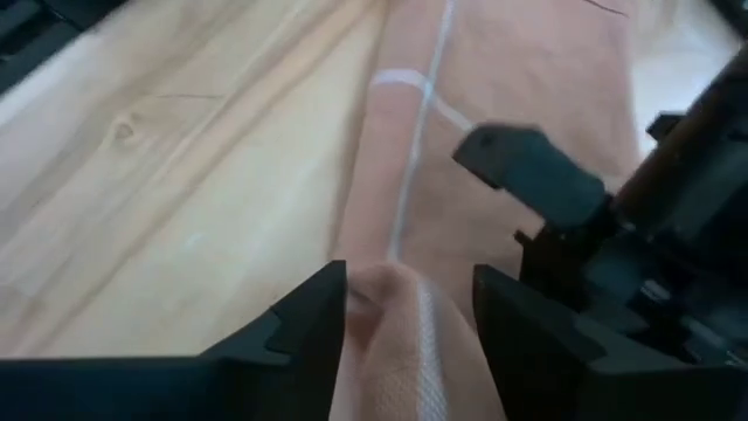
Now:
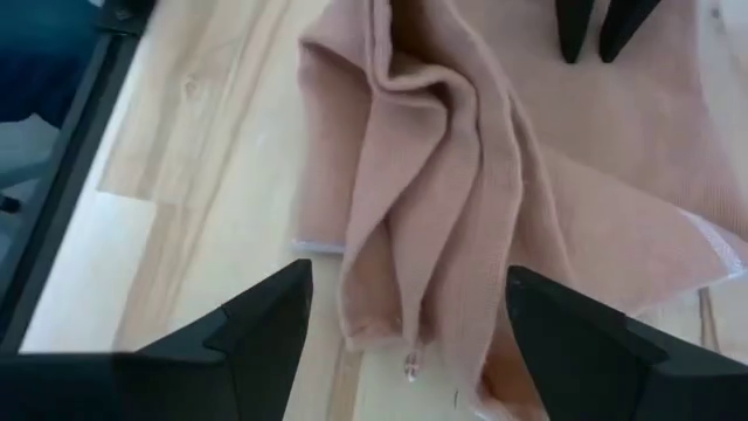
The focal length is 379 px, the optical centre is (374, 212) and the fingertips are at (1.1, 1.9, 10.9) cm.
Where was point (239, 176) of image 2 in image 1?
[142, 278]
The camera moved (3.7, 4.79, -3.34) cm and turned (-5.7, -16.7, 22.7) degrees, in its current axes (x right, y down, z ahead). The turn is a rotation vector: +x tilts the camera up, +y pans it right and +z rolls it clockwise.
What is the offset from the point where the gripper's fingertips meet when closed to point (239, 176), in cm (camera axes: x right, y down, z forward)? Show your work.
In image 1: (142, 278)
Lens distortion: small
With the camera's turn undone = (142, 278) rotated by (5.7, 16.7, -22.7) degrees = (304, 289)
Shift in y = 289 - 176 = 113 px
Pixels from centre = 289 - 212 = 77 px
Depth = (focal length · move down - pixels from centre · move ahead) / shift = (379 · 4.79 - 77 · (-3.34)) / 113 = (1815.41 - (-257.18)) / 113 = 2072.59 / 113 = 18.3 cm
Right of the camera = (x - centre x) · depth / focal length = (239 - 374) · 18.3 / 379 = -6.5 cm
Down from the camera = (y - centre y) · depth / focal length = (176 - 212) · 18.3 / 379 = -1.7 cm
Offset = (right, down, depth) - fingertips = (-6.5, -1.7, 18.3) - (1.1, 1.9, 10.9) = (-7.6, -3.6, 7.4) cm
Is that point where the fingertips would close? no
